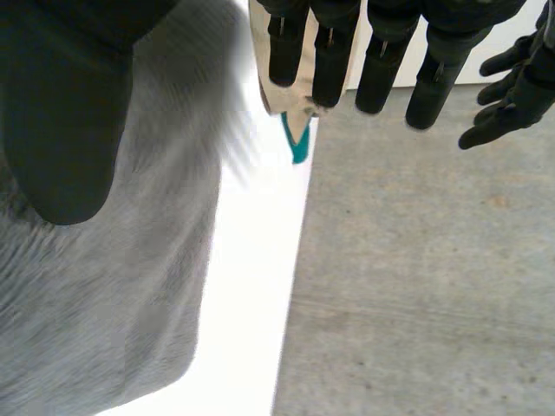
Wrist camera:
Operator: Which one is deeper in the image, the spot at pixel 298,107 or the spot at pixel 382,174?
Robot: spot at pixel 382,174
Operator: How far is it from the spot at pixel 426,263 over to the spot at pixel 382,174? Give it in m. Digits only.
Robot: 0.227
Operator: What's the range from the camera to the spot at pixel 337,332? Give it in m. Digits only.
Robot: 0.661
Operator: Say the depth of the spot at pixel 426,263. Give it in m. Digits only.
Robot: 0.676
Operator: Report the depth value at the spot at pixel 317,217. Give it in m. Digits only.
Robot: 0.785
Operator: What depth would a depth sensor at the camera report for the spot at pixel 418,387? Give it in m. Digits only.
Robot: 0.585
Operator: What's the distance from my viewpoint to the spot at pixel 427,334? Give it in m. Digits only.
Robot: 0.619
